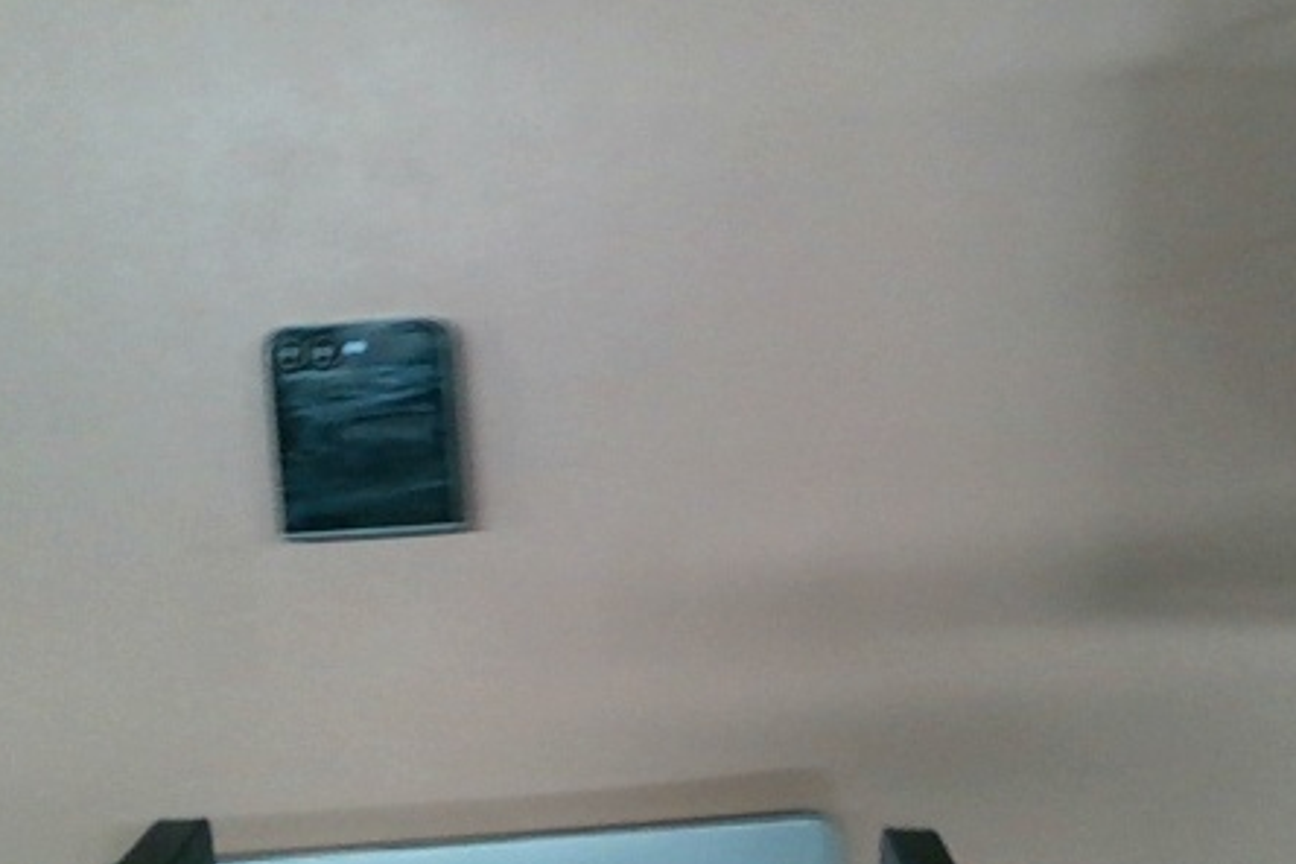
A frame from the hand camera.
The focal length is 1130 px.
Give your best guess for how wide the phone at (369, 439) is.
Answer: 7.2 centimetres
